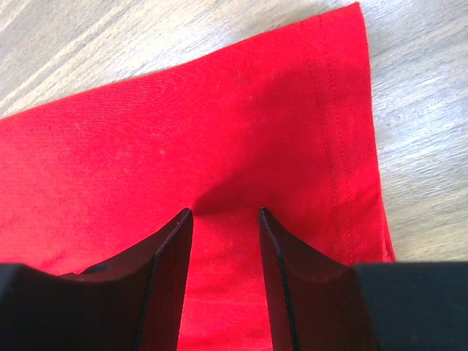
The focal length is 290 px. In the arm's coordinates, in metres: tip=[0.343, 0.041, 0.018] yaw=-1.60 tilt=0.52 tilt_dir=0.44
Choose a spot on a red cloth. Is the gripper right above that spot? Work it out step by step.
Red cloth: pixel (259, 123)
Going straight down, the gripper lands at: (226, 210)
Error right in the image ~ 0.017 m
Error up in the image ~ 0.048 m
Image right, in the arm's axes = (cos(yaw), sin(yaw)) = (cos(-1.60), sin(-1.60)) = (-0.029, -1.000)
Image up, in the arm's axes = (-sin(yaw), cos(yaw)) = (1.000, -0.029)
Move = error right * image right + error up * image up = 0.017 * (-0.029, -1.000) + 0.048 * (1.000, -0.029) = (0.048, -0.018) m
New position = tip + move = (0.343, 0.041) + (0.048, -0.018) = (0.391, 0.023) m
Distance to move = sqrt(0.048**2 + (-0.018)**2) = 0.051 m
Lined up (within 0.02 m)? 0.051 >= 0.02, so no
